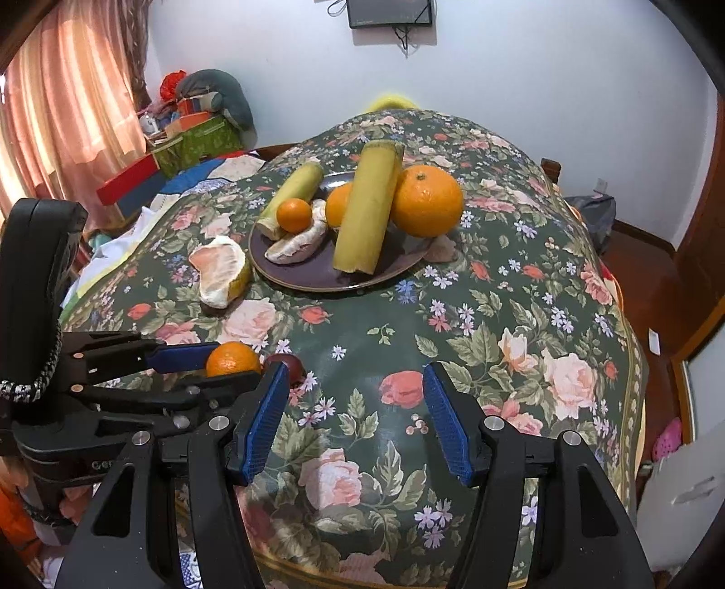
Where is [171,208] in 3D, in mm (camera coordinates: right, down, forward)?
(-351, -176, 433)

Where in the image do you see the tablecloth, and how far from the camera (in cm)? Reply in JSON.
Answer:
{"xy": [499, 317], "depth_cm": 19.8}

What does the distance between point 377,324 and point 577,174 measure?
1.67 m

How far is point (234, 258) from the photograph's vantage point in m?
0.24

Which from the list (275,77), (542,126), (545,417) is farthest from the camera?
(275,77)

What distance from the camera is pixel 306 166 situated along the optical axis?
0.968 feet

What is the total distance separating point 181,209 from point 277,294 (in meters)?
0.30

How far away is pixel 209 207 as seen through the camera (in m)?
0.34

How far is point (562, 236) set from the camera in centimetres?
25.6

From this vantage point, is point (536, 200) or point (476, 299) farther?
point (536, 200)

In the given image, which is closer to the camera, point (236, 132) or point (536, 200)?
point (536, 200)

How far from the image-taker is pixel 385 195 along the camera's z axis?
197 millimetres

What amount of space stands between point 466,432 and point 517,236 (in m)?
0.26

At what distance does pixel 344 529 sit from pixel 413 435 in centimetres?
6.7

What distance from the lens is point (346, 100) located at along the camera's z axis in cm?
122.7

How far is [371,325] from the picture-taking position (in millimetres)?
198

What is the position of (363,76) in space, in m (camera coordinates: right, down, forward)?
(0.048, -1.149, 1.097)

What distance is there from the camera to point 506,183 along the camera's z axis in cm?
35.3
